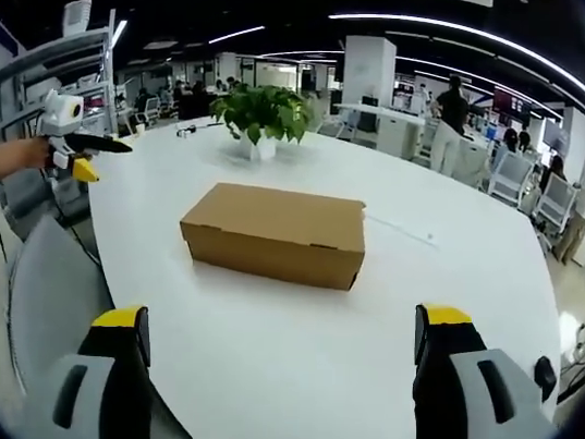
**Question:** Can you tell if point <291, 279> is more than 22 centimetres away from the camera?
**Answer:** Yep

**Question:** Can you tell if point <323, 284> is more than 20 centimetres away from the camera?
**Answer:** Yep

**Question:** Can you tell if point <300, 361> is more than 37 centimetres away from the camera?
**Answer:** Nope

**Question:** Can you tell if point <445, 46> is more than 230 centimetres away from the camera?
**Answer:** Yep

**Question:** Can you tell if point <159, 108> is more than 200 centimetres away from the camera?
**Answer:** Yep

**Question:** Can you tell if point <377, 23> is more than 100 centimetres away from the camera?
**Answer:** Yep

